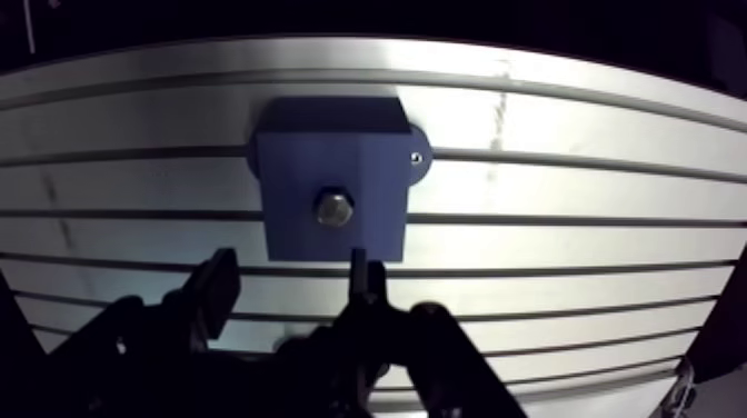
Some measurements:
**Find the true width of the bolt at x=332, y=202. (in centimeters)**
To fit around the bolt at x=332, y=202, the fingers should spread 1.8 cm.

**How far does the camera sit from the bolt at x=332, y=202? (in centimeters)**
From the viewpoint of this photo, the bolt at x=332, y=202 is 20.5 cm away.

